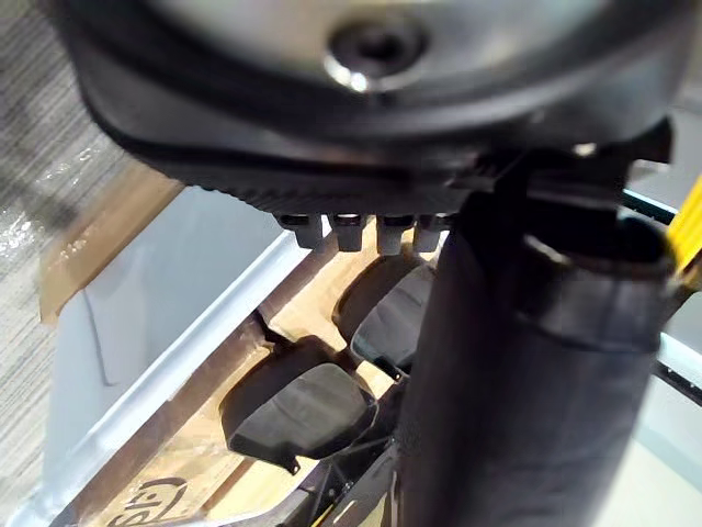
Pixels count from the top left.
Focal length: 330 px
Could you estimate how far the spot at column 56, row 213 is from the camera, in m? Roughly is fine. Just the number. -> 0.63
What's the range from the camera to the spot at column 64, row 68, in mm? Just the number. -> 522
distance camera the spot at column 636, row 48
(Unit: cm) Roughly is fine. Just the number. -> 4
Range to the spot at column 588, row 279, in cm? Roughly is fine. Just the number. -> 4
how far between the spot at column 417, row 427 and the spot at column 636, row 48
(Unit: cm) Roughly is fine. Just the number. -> 7
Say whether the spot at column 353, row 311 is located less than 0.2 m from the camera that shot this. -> No.
